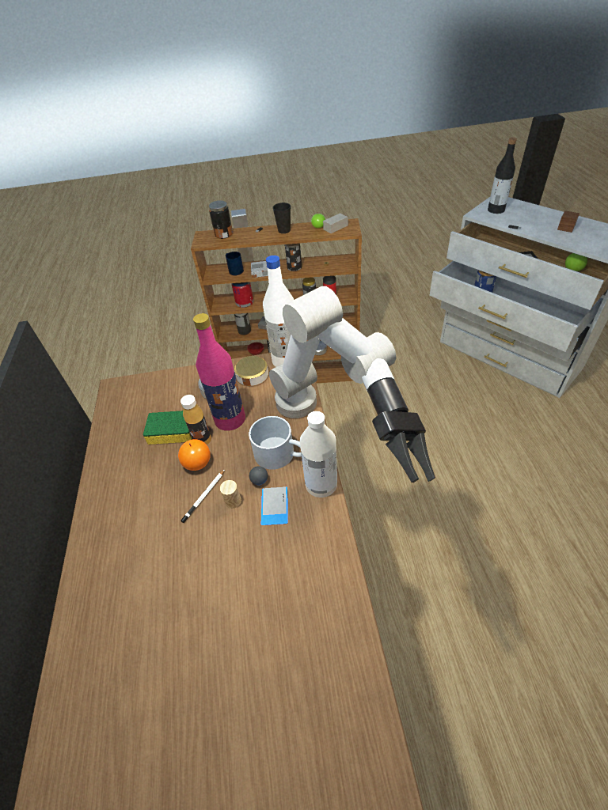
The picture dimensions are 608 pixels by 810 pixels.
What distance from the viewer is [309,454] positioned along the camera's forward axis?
0.864 metres

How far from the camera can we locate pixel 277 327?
113.6 centimetres

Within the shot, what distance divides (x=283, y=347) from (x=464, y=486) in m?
1.243

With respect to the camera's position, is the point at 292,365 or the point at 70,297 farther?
the point at 70,297

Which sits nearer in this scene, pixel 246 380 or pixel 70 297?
pixel 246 380

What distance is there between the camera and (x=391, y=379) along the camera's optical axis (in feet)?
2.975

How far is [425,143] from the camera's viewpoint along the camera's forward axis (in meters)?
4.741

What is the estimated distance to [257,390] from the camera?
3.912 feet

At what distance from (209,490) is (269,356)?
0.437 m

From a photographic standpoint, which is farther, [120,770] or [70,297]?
[70,297]

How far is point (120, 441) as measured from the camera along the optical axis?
1109mm

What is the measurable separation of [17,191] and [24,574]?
5008mm

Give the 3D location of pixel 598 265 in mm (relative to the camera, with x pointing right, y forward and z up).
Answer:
(1260, 1999, 597)

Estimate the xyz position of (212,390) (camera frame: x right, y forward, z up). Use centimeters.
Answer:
(-19.7, 100.8, 3.2)

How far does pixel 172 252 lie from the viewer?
11.834 ft

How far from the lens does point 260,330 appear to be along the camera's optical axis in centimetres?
233.2

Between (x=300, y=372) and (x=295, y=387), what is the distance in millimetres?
52
